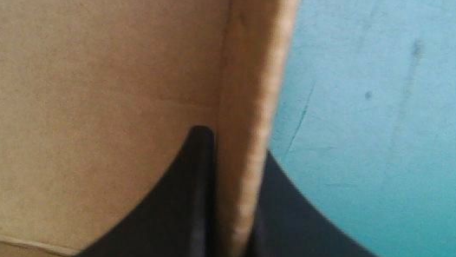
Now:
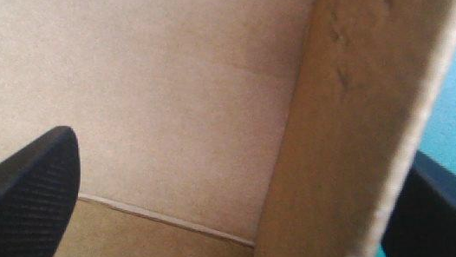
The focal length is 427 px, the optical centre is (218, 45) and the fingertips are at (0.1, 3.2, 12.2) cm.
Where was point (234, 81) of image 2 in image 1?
[161, 112]
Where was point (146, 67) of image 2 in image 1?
[70, 105]
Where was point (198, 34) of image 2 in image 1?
[120, 68]
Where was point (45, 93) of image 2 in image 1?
out of view
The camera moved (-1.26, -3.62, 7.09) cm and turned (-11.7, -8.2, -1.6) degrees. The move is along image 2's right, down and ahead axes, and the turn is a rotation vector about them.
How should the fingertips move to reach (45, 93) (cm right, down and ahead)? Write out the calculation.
Same point in image 1: out of view, so can't triangulate
Depth ≈ 19.4 cm
Right of the camera = (x − centre x) × depth ÷ focal length = (45 − 218) × 19.4 ÷ 427 = -7.9 cm
Down from the camera = (y − centre y) × depth ÷ focal length = (93 − 45) × 19.4 ÷ 427 = 2.2 cm
From the fingertips = (right, down, depth) − fingertips = (-7.9, 2.2, 19.4) − (0.1, 3.2, 12.2) = (-8.0, -1.0, 7.2) cm
Would the fingertips close on that exact spot? no
